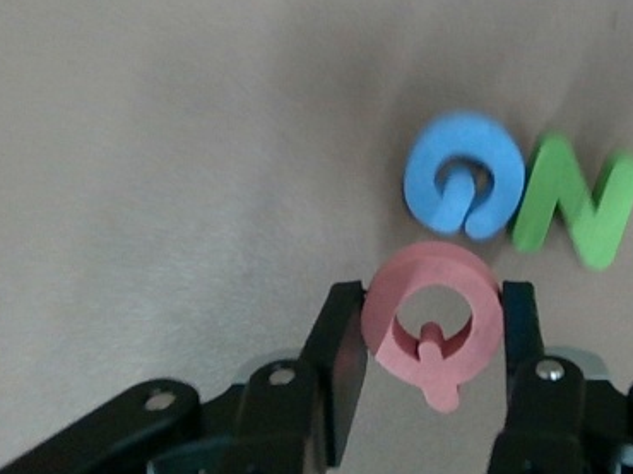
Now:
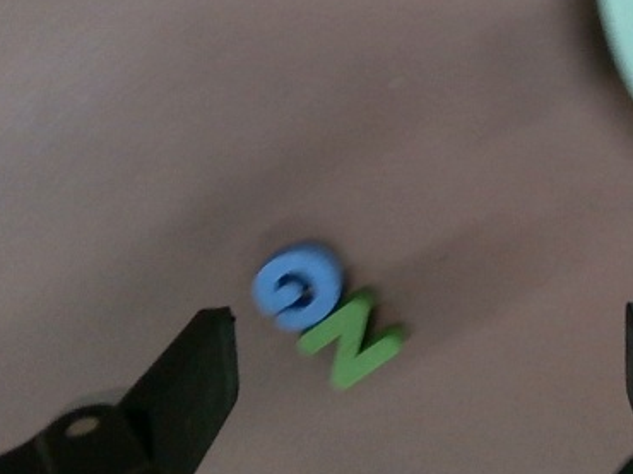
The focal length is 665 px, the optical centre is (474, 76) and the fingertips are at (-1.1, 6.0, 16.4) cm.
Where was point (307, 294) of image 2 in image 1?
[482, 176]
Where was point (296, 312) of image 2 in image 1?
[484, 207]
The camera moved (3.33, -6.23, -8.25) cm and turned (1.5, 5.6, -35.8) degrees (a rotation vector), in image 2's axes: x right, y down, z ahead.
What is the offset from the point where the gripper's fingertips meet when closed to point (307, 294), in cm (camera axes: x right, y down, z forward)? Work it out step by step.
Match in image 1: (482, 176)
Lens distortion: small
With the camera's turn undone = (482, 176) rotated by (-1.5, -5.6, 35.8) degrees = (355, 159)
Disparity in y = 159 − 294 = -135 px
Pixels from centre = 159 − 76 = 83 px
Depth = (focal length × move down − pixels from centre × move ahead) / disparity = (665 × (-6.23) − 83 × (-8.25)) / (-135) = (-4142.95 − (-684.75)) / (-135) = -3458.2 / (-135) = 25.6 cm
Right of the camera = (x − centre x) × depth / focal length = (307 − 474) × 25.6 / 665 = -6.4 cm
Down from the camera = (y − centre y) × depth / focal length = (294 − 76) × 25.6 / 665 = 8.4 cm
From the fingertips = (right, down, depth) − fingertips = (-6.4, 8.4, 25.6) − (-1.1, 6.0, 16.4) = (-5.3, 2.4, 9.2) cm
Would the fingertips close on that exact spot? no
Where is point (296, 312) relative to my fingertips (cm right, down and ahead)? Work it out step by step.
Match in image 1: (484, 207)
Lens distortion: small
With the camera's turn undone = (484, 207) rotated by (-1.5, -5.6, 35.8) degrees = (338, 186)
Disparity in y = 186 − 312 = -126 px
Pixels from centre = 186 − 76 = 110 px
Depth = (focal length × move down − pixels from centre × move ahead) / disparity = (665 × (-6.23) − 110 × (-8.25)) / (-126) = (-4142.95 − (-907.5)) / (-126) = -3235.45 / (-126) = 25.7 cm
Right of the camera = (x − centre x) × depth / focal length = (296 − 474) × 25.7 / 665 = -6.9 cm
Down from the camera = (y − centre y) × depth / focal length = (312 − 76) × 25.7 / 665 = 9.1 cm
From the fingertips = (right, down, depth) − fingertips = (-6.9, 9.1, 25.7) − (-1.1, 6.0, 16.4) = (-5.8, 3.1, 9.3) cm
Would the fingertips close on that exact spot? no
